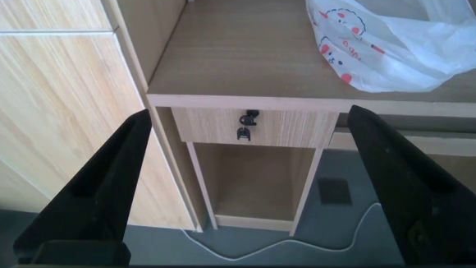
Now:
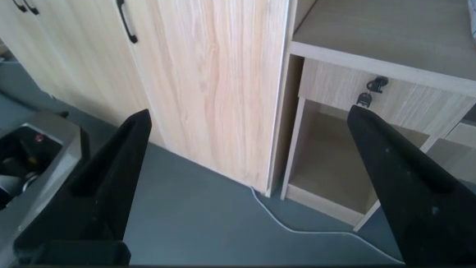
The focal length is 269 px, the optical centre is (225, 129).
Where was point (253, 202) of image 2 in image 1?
[188, 243]
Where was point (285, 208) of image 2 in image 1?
[220, 238]
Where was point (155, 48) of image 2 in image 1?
[0, 126]
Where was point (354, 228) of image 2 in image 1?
[290, 234]
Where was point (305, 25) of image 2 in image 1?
[161, 70]
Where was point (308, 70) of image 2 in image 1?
[180, 116]
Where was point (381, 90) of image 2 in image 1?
[254, 122]
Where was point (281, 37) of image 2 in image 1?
[134, 92]
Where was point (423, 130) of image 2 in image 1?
[307, 145]
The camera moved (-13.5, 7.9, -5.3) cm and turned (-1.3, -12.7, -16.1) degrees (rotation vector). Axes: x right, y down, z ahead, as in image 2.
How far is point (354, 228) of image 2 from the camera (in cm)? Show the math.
In image 1: (290, 234)
Lens distortion: small
Corrected for the turn = (290, 234) rotated by (1.3, 12.7, 16.1) degrees = (322, 257)
Shift in x = 322 - 354 = -32 px
Pixels from centre = 322 - 225 = 97 px
Depth = (focal length × move right - pixels from centre × move ahead) / shift = (269 × (-13.5) - 97 × (-5.3)) / (-32) = (-3631.5 - (-514.1)) / (-32) = -3117.4 / (-32) = 97.4 cm
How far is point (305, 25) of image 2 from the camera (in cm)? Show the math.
In image 1: (161, 70)
Lens distortion: small
Corrected for the turn = (161, 70) rotated by (1.3, 12.7, 16.1) degrees = (240, 58)
Shift in x = 240 - 305 = -65 px
Pixels from centre = 240 - 225 = 15 px
Depth = (focal length × move right - pixels from centre × move ahead) / shift = (269 × (-13.5) - 15 × (-5.3)) / (-65) = (-3631.5 - (-79.5)) / (-65) = -3552 / (-65) = 54.6 cm
